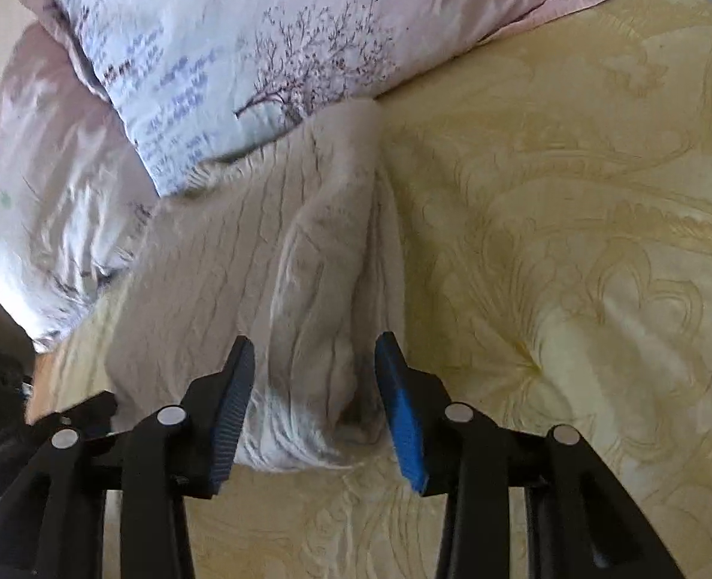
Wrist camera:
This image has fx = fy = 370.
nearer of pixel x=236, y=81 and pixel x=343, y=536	pixel x=343, y=536
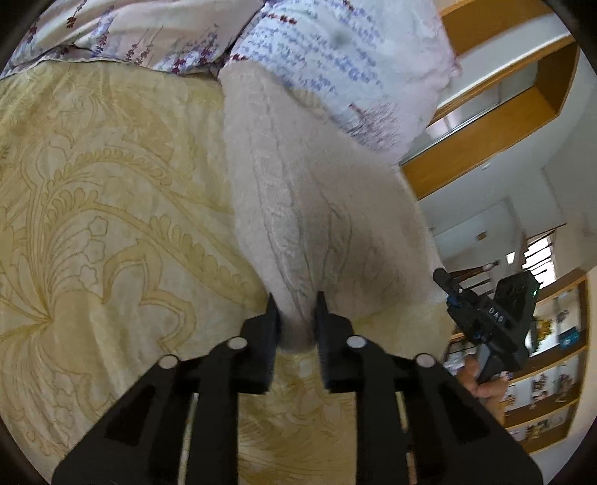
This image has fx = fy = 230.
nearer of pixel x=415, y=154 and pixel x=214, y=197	pixel x=214, y=197
